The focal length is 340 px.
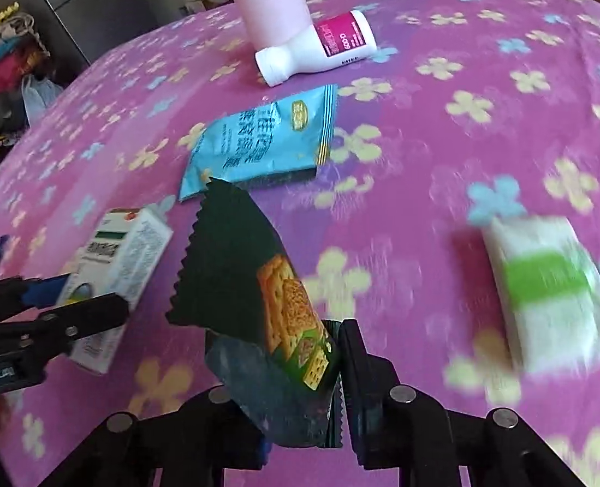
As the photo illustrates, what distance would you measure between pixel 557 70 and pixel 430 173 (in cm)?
19.6

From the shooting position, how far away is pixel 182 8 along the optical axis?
167.5 cm

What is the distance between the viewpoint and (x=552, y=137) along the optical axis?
0.576 feet

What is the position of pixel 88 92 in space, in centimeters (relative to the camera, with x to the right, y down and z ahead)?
(-51.1, -36.6, 63.7)

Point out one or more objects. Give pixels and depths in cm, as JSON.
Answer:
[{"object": "magenta cloth", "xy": [546, 38], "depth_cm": 24.1}]

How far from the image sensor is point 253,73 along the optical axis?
34.4 cm

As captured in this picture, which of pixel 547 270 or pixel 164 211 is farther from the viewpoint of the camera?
pixel 164 211

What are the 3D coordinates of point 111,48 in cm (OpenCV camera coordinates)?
(-100.6, -103.7, 136.4)

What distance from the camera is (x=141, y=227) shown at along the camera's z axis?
7.47 inches

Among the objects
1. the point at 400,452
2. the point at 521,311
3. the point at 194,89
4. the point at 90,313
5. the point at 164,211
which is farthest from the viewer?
the point at 194,89

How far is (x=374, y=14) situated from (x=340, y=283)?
0.379m

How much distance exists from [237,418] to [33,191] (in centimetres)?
56.5

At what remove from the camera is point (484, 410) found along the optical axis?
11.4 centimetres

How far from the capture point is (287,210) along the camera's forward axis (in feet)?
0.687

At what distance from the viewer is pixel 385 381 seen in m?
0.082

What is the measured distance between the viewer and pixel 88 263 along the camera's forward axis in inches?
7.24

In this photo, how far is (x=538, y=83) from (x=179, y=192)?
31.7 cm

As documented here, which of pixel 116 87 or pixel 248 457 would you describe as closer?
pixel 248 457
